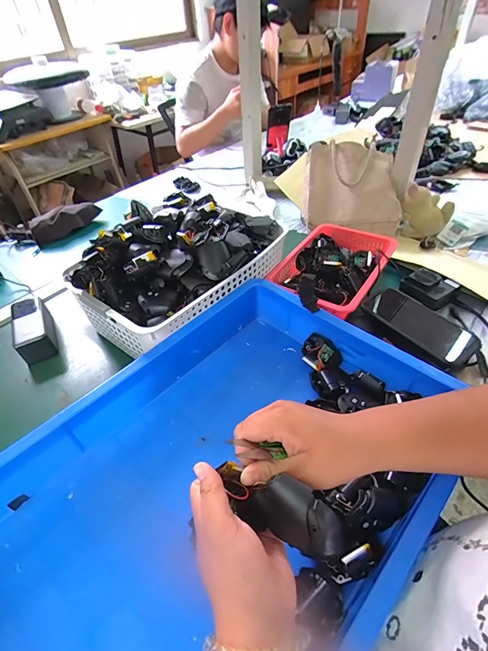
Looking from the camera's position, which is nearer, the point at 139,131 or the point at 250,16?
the point at 250,16

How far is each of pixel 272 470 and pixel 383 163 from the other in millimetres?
757

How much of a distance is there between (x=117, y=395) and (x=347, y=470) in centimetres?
32.4

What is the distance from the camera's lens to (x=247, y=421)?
29.9cm

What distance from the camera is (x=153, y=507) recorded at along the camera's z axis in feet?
1.397

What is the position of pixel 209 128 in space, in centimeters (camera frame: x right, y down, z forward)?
(-13.4, -77.1, 136.6)

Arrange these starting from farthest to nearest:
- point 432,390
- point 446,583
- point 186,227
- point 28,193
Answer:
1. point 28,193
2. point 186,227
3. point 432,390
4. point 446,583

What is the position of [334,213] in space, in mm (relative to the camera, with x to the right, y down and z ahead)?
(201, -250, 777)

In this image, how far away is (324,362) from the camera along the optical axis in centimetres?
54.1

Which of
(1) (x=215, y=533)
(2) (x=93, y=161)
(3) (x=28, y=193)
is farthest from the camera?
(2) (x=93, y=161)

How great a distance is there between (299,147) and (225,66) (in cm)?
61.1

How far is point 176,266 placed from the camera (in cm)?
53.9

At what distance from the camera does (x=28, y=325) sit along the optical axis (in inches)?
24.17

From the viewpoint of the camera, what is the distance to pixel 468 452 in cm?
31.1

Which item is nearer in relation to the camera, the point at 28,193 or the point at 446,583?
the point at 446,583

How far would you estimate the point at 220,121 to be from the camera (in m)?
1.338

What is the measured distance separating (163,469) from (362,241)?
23.05 inches

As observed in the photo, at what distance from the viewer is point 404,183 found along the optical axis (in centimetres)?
77.7

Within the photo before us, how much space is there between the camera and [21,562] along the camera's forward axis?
37.8 cm

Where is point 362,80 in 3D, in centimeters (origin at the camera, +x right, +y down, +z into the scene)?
(60.8, -125.3, 177.9)

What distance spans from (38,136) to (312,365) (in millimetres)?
1901

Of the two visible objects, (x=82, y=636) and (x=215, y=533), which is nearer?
(x=215, y=533)

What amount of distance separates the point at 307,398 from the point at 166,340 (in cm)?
22.0
